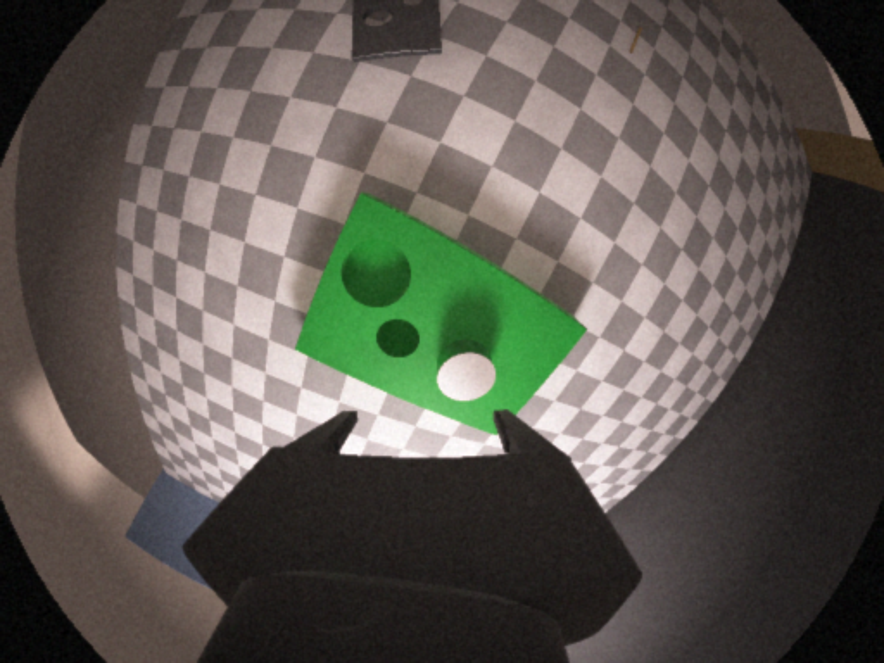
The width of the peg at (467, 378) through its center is 5cm.
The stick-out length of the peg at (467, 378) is 2cm.
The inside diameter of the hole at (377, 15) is 2cm.
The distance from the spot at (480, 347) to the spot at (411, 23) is 27cm.
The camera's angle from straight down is 27 degrees.
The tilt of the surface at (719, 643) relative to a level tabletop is 90 degrees.
